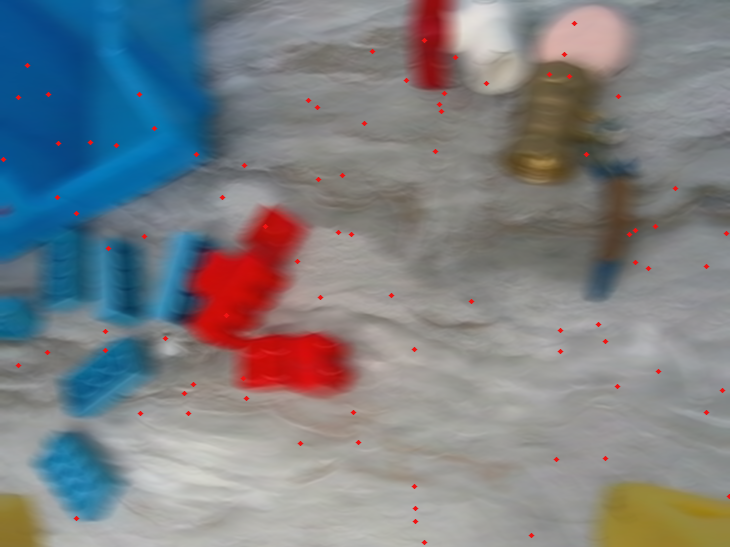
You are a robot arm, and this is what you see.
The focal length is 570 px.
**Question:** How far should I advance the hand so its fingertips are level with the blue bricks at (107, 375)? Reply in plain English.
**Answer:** Along where the gripper points, the separation between its tips and the blue bricks at (107, 375) is 0.275 meters.

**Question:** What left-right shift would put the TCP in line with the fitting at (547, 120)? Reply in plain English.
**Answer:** The left/right displacement of the fitting at (547, 120) relative to the tool tip is 0.122 meters to the right.

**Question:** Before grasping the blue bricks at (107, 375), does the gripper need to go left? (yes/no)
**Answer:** Yes

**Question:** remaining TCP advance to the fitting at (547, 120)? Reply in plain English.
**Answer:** Measured along the approach axis, the fingertips are short of the fitting at (547, 120) by 0.237 meters.

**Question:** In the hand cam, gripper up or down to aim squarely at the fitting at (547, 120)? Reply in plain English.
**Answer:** As shown by the wrist cam, the gripper reaches the fitting at (547, 120) in aim by moving up.

